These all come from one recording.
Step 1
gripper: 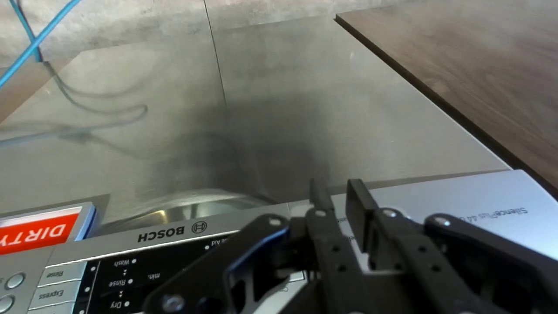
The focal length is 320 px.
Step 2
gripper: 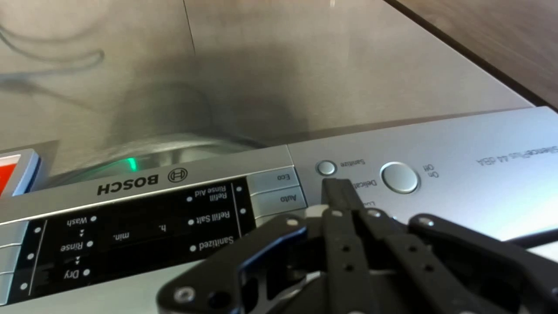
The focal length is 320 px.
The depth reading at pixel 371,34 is 36 cm.
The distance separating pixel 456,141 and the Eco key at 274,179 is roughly 12 cm.
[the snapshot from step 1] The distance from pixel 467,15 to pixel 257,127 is 57 cm.
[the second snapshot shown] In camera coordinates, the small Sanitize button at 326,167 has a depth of 20 cm.
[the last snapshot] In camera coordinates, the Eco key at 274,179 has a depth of 19 cm.
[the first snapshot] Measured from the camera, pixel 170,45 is 72 cm away.
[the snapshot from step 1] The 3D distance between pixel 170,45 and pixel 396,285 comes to 75 cm.
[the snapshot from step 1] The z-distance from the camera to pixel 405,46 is 56 cm.
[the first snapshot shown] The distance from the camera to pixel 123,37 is 81 cm.
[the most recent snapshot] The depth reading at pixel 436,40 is 34 cm.
